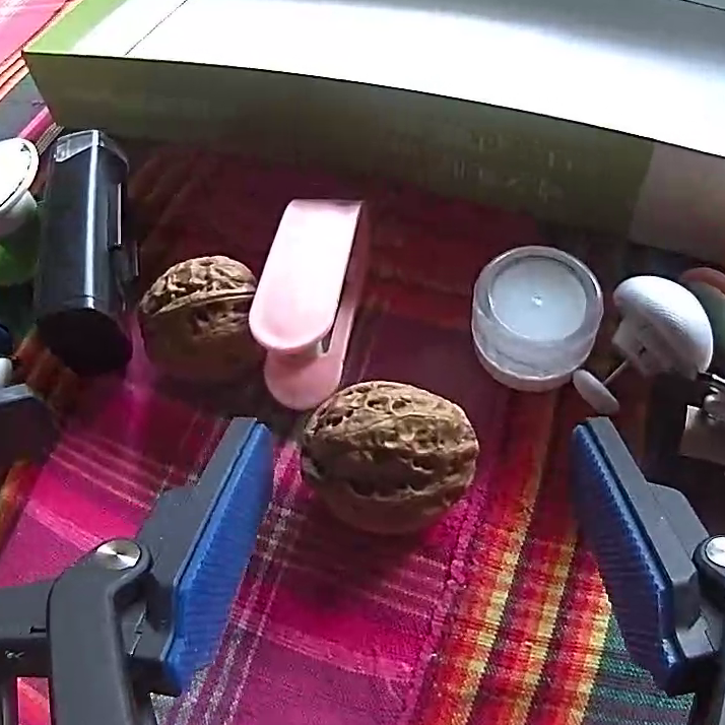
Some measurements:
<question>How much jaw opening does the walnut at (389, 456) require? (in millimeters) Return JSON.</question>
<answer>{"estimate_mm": 31}</answer>
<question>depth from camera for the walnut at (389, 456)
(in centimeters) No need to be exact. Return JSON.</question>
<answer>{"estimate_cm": 10}</answer>
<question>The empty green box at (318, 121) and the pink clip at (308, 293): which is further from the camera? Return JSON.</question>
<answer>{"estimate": "empty green box"}</answer>
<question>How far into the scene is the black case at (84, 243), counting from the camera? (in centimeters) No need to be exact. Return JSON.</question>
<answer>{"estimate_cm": 13}</answer>
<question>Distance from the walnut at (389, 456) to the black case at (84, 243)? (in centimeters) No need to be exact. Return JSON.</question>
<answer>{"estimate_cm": 9}</answer>
